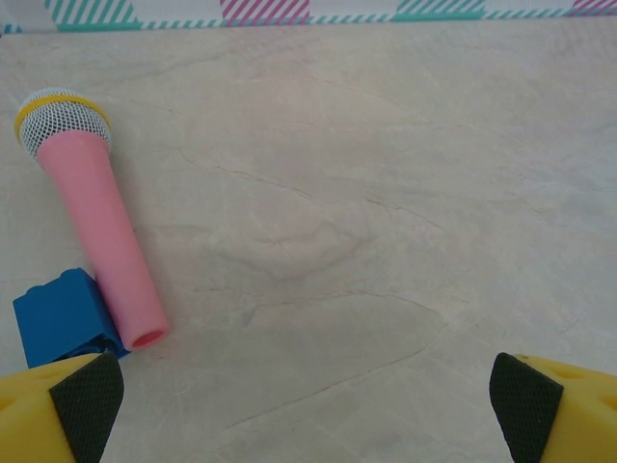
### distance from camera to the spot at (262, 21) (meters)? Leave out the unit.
0.373

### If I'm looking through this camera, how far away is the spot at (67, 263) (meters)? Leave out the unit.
0.218

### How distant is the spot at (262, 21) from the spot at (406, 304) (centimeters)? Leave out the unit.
31.6

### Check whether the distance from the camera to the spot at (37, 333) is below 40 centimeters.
Yes.

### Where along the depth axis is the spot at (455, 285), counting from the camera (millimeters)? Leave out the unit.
205

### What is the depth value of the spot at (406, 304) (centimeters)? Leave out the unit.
20.0

